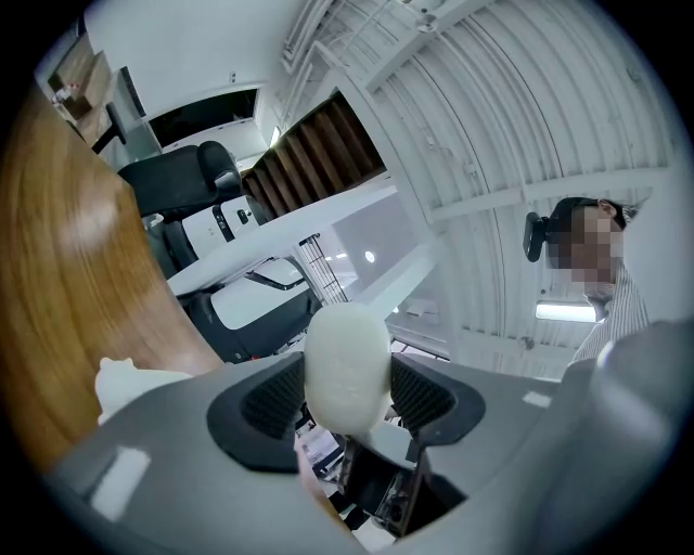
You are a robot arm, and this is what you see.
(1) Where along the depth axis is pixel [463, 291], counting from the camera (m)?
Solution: 1.994
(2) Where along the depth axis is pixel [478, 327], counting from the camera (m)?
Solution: 2.029
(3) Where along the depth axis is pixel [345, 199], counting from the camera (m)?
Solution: 1.388
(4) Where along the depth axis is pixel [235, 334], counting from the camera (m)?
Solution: 1.092
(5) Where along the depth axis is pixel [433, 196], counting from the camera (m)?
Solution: 1.644
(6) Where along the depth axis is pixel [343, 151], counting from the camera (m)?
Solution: 1.896
